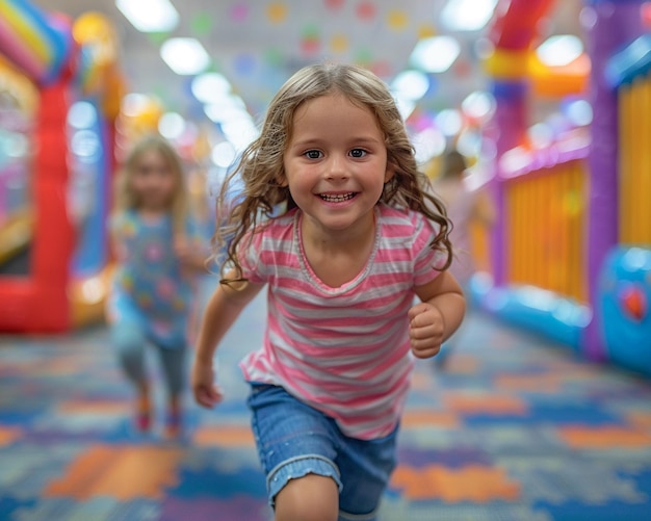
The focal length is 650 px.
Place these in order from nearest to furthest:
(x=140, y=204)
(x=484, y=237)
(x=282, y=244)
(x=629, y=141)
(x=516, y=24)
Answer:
(x=282, y=244) → (x=140, y=204) → (x=629, y=141) → (x=516, y=24) → (x=484, y=237)

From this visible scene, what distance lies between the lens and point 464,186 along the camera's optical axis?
3.62m

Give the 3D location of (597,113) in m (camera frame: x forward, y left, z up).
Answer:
(3.71, -1.54, 0.83)

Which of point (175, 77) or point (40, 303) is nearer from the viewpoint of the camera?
point (40, 303)

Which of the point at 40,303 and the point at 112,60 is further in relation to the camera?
the point at 112,60

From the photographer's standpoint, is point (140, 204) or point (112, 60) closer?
point (140, 204)

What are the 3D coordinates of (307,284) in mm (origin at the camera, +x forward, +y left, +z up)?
(1188, 33, -43)

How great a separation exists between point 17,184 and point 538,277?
871 cm

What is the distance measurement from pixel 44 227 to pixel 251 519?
147 inches

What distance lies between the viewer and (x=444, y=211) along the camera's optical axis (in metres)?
1.23

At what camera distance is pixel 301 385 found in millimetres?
1231

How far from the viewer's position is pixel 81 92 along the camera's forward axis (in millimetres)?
5227

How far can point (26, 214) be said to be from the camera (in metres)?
7.07

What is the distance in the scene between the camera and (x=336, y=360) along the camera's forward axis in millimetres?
1223

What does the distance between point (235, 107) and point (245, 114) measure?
703mm

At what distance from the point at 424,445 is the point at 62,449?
1.26 metres

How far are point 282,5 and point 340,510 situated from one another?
8.00 metres

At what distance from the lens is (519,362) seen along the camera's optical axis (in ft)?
12.5

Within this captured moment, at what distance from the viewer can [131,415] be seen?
271 cm

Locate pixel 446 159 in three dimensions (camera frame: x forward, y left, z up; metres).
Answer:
(3.62, -0.67, 0.56)

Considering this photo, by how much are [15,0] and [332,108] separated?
3751 millimetres

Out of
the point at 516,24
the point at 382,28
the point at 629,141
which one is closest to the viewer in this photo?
the point at 629,141

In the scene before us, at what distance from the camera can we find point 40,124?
15.6 feet
